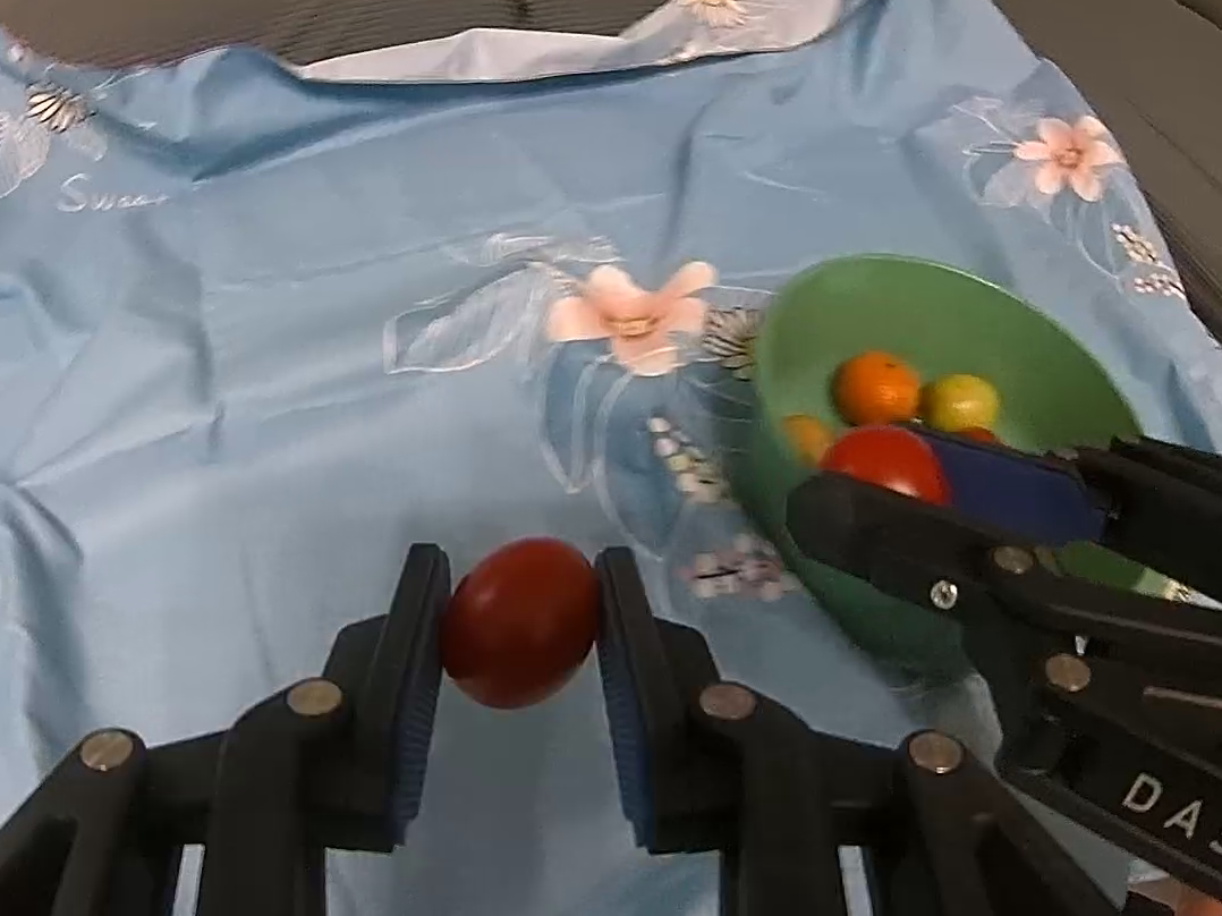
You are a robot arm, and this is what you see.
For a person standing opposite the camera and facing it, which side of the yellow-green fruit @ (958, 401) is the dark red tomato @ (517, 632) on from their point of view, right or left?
Right
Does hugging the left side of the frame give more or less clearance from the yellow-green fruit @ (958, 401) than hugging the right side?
More
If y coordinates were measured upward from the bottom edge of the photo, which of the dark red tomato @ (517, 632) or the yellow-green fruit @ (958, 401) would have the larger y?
The yellow-green fruit
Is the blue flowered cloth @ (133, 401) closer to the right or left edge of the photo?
Left
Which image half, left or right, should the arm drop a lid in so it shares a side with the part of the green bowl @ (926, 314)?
Right
